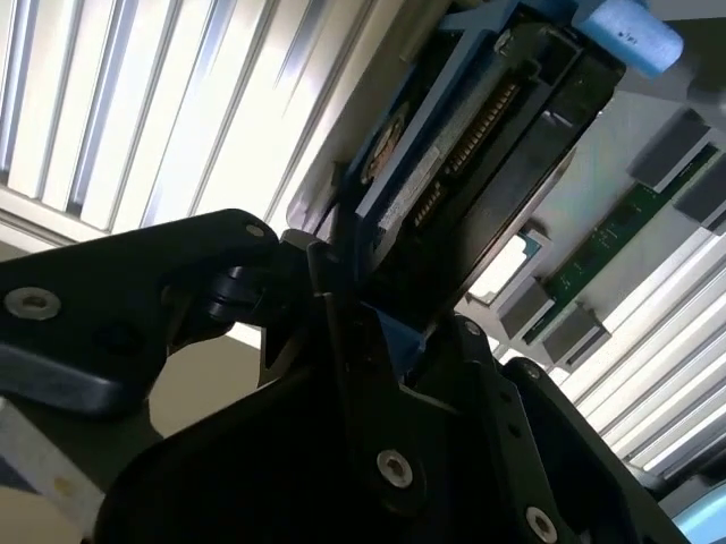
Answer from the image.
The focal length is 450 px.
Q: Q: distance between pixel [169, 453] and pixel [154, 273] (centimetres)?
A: 4 centimetres
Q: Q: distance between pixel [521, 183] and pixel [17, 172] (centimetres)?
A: 28 centimetres
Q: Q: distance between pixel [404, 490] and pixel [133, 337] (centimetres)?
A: 5 centimetres
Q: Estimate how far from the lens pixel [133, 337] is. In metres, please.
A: 0.07 metres, roughly.
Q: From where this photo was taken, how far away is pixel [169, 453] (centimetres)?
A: 6 centimetres from the camera.
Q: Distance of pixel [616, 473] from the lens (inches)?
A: The depth is 3 inches.
